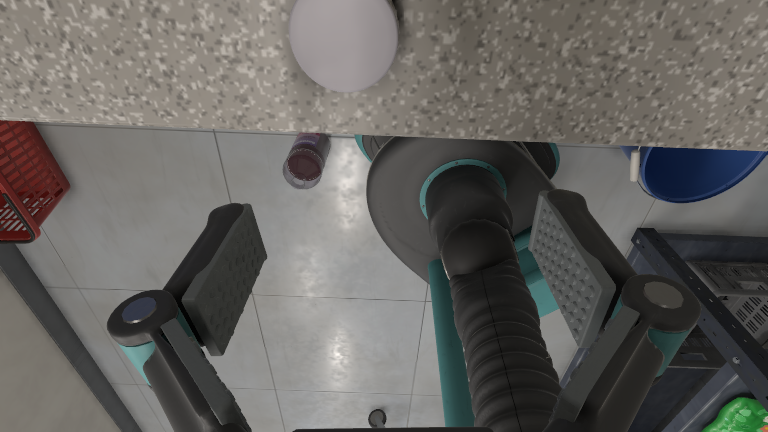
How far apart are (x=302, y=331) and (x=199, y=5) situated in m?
1.702

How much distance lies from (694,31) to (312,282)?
148.4 cm

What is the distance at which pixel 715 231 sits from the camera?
1362 millimetres

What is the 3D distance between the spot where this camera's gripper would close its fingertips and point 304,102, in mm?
92

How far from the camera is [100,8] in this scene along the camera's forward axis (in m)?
0.169

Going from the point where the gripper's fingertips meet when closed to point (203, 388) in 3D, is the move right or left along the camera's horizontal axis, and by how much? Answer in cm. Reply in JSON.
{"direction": "left", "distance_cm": 3.9}

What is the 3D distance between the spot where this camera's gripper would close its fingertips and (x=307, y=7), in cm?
9.0

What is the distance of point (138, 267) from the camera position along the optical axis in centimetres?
151.6

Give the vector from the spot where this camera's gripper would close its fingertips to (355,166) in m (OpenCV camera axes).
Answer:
(-0.095, -0.163, 1.101)

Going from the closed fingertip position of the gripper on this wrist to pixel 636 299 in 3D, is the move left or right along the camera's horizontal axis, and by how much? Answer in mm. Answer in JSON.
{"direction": "right", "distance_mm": 53}

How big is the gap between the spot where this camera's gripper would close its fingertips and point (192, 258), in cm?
6.5

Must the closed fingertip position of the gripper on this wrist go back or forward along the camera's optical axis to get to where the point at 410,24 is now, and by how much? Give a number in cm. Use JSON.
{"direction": "forward", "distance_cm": 3.4}

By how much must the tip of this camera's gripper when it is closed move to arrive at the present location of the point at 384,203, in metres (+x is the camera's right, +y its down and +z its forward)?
(-0.003, -0.029, 0.665)

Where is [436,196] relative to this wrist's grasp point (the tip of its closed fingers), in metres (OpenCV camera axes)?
(0.093, -0.039, 0.573)

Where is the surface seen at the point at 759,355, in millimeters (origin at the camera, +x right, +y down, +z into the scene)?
(922, 343, 942)

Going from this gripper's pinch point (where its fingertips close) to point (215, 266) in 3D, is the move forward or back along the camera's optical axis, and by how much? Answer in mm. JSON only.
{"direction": "back", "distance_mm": 30}

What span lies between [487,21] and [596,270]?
0.124 meters

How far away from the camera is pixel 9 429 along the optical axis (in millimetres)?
1471

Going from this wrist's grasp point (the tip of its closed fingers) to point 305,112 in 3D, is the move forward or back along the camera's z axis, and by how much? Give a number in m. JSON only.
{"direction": "forward", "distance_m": 0.058}

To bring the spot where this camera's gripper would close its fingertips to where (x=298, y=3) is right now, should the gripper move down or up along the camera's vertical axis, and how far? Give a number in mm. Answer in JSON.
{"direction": "up", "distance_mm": 84}
